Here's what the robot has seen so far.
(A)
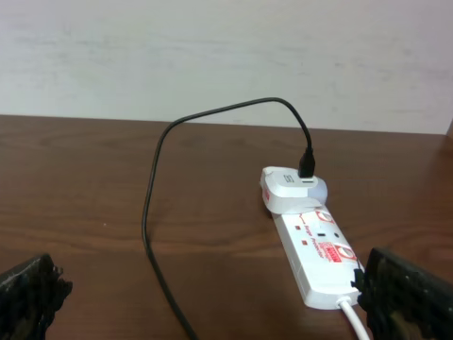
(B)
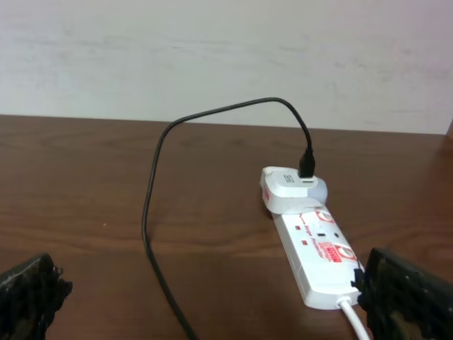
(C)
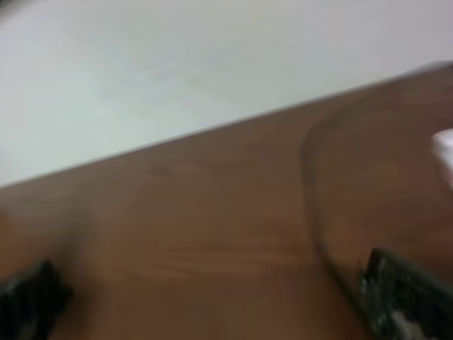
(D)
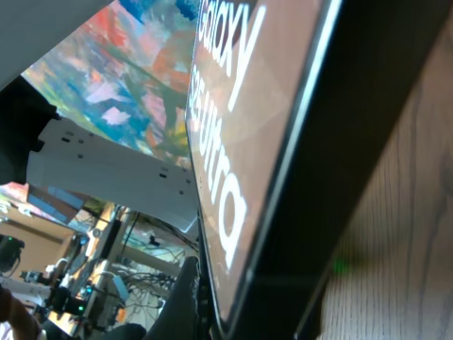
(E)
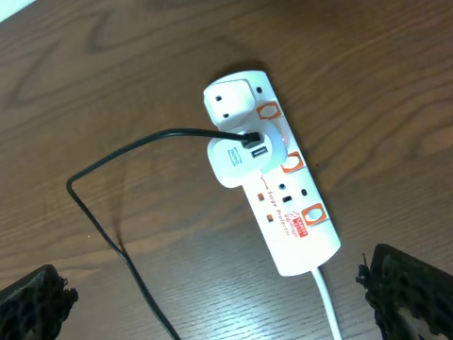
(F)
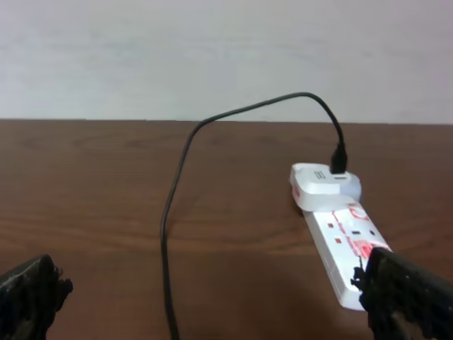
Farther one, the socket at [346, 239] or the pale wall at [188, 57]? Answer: the pale wall
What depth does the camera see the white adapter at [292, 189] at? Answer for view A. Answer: 34.7 centimetres
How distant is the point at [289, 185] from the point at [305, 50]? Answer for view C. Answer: 25.4 centimetres
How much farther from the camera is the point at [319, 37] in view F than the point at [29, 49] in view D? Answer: 33.3 centimetres
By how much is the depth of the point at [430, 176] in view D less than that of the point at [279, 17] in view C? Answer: 16.0 centimetres
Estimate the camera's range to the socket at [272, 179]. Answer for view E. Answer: 30.2 centimetres
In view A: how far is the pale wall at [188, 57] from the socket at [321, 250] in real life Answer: 40.6 centimetres
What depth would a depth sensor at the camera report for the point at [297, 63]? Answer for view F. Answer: 56.5 centimetres
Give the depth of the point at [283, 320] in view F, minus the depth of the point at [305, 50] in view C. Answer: -27.2 centimetres
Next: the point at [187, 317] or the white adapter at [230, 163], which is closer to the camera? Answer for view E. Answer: the white adapter at [230, 163]
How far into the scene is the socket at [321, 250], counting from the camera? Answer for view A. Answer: 30.3 centimetres
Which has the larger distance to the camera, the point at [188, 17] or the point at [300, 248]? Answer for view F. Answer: the point at [188, 17]
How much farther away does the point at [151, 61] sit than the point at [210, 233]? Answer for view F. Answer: 20.9 centimetres
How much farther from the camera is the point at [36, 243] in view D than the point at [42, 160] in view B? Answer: 317.4 centimetres
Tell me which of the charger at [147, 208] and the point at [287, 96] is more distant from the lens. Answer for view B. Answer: the point at [287, 96]
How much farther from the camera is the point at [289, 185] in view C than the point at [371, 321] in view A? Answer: 33.5 centimetres
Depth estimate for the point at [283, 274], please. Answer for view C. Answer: 32.6 centimetres
